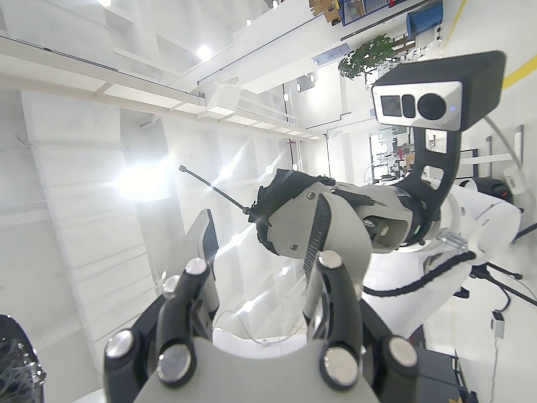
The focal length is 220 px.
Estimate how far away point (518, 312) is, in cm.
203.0
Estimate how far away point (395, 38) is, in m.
4.302
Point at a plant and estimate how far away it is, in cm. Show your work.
Pixel: (374, 51)
Opposite edges: (362, 45), (376, 66)
Size in the image = sqrt((376 - 362)**2 + (66 - 45)**2) = 25 px
Physical size ~ 53.2 cm
Depth = focal length * physical size / size in the image = 220 * 53.2 / 25 = 468.2 cm
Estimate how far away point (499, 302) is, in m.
2.350
